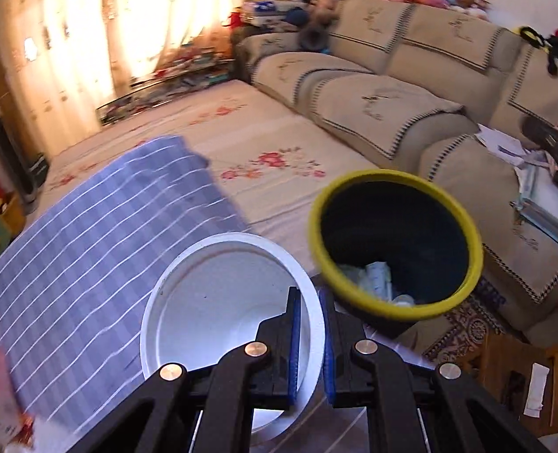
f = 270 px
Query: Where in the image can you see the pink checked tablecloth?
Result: I don't see the pink checked tablecloth anywhere in the frame.
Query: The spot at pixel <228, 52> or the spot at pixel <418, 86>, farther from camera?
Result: the spot at pixel <228, 52>
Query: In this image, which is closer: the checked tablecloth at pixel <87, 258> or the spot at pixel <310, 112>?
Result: the checked tablecloth at pixel <87, 258>
